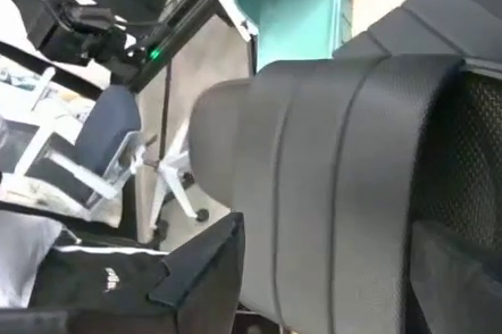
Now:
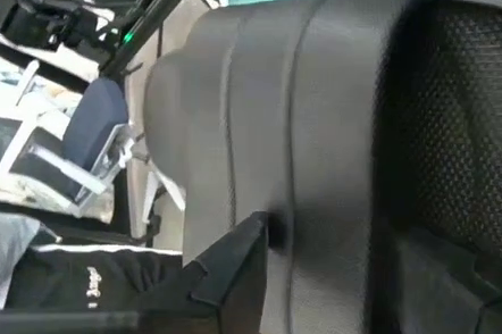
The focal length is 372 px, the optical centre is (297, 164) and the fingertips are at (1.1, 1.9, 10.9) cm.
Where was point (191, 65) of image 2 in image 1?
[249, 110]
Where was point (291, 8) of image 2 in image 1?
[346, 70]
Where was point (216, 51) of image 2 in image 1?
[274, 102]
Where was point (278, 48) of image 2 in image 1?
[333, 106]
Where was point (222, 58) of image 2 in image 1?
[279, 108]
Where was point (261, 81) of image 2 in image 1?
[315, 133]
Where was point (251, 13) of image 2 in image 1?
[312, 69]
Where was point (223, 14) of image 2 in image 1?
[286, 67]
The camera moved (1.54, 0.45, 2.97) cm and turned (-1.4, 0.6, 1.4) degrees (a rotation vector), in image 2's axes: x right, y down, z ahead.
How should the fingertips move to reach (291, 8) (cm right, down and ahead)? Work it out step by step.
Match in image 1: (346, 70)
Lens distortion: small
With the camera's turn undone = (346, 70) rotated by (1.4, -0.6, -1.4) degrees = (340, 59)
Parallax in y = 59 - 8 = 51 px
Pixels from centre = 59 - 164 = -105 px
Depth = (focal length × move down - pixels from centre × move ahead) / parallax = (372 × 0.45 - (-105) × 2.97) / 51 = (167.4 - (-311.85)) / 51 = 479.25 / 51 = 9.4 cm
Right of the camera = (x - centre x) × depth / focal length = (291 - 297) × 9.4 / 372 = -0.2 cm
Down from the camera = (y - centre y) × depth / focal length = (8 - 164) × 9.4 / 372 = -3.9 cm
From the fingertips = (right, down, depth) - fingertips = (-0.2, -3.9, 9.4) - (1.1, 1.9, 10.9) = (-1.3, -5.8, -1.5) cm
Is that point where the fingertips would close? no
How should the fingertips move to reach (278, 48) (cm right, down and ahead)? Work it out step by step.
Match in image 1: (333, 106)
Lens distortion: small
With the camera's turn undone = (333, 106) rotated by (1.4, -0.6, -1.4) degrees = (328, 96)
Parallax in x = 328 - 278 = 50 px
Pixels from centre = 328 - 297 = 31 px
Depth = (focal length × move right - pixels from centre × move ahead) / parallax = (372 × 1.54 - 31 × 2.97) / 50 = (572.88 - 92.07) / 50 = 480.81 / 50 = 9.6 cm
Right of the camera = (x - centre x) × depth / focal length = (278 - 297) × 9.6 / 372 = -0.5 cm
Down from the camera = (y - centre y) × depth / focal length = (48 - 164) × 9.6 / 372 = -3.0 cm
From the fingertips = (right, down, depth) - fingertips = (-0.5, -3.0, 9.6) - (1.1, 1.9, 10.9) = (-1.6, -4.9, -1.3) cm
Is that point where the fingertips would close? no
